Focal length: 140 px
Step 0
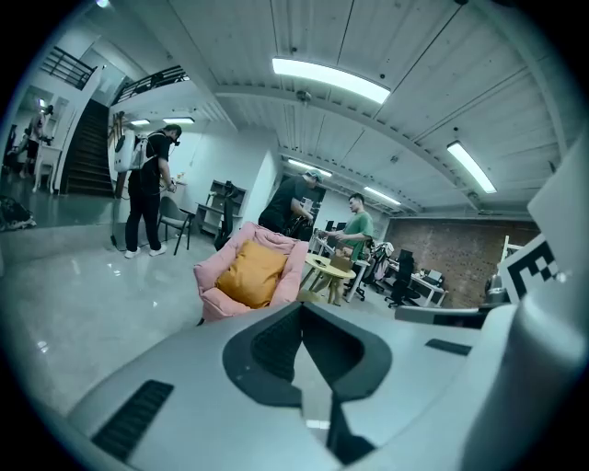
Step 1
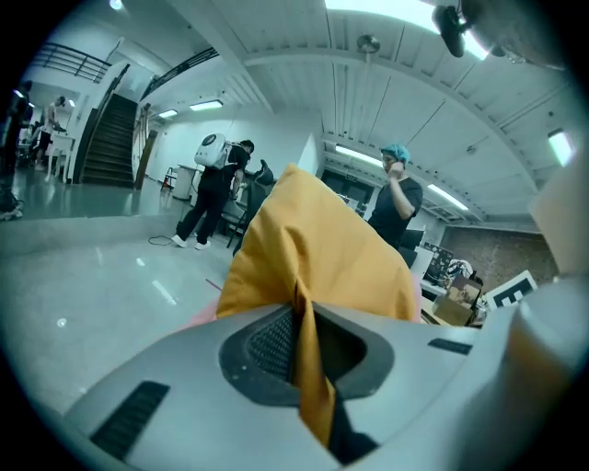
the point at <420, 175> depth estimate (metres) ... 2.3
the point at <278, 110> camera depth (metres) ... 2.2
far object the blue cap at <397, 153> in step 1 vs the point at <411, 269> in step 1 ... point at <411, 269> in step 1
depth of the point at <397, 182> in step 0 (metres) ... 3.1
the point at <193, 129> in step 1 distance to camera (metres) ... 2.7
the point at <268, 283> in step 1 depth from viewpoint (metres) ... 0.1
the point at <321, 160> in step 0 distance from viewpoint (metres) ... 3.5
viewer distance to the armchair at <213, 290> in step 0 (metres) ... 0.7
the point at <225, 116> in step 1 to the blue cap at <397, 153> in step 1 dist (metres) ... 3.7
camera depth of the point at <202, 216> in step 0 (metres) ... 2.7
